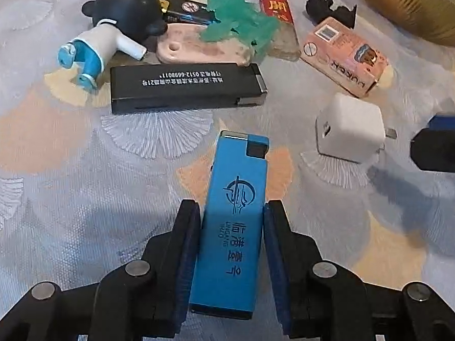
[request] If the picture were mirrored horizontally, on which side of the blue lighter at (238, 176) would the black-headed figurine show up, right or left?
[reply] right
[request] With pixel x growing to the right, is the x of the white charger cube at (348, 133) minus the x of the blue lighter at (238, 176) positive or negative?
[reply] positive
[request] If the black lighter at (182, 90) slides right in the image, does the sideways gap between it and the red lighter at (276, 8) get smaller?
[reply] yes
[request] Would a rightward swipe starting at the black-headed figurine, as seen by the camera, head toward the red lighter at (276, 8)?
[reply] yes
